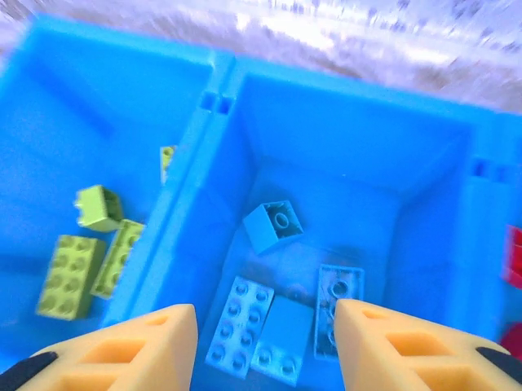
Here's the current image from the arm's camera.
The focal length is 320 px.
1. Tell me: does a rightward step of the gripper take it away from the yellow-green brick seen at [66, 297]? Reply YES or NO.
YES
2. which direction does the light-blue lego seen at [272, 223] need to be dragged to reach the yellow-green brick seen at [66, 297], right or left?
left
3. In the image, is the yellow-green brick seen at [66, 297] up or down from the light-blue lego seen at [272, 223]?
down
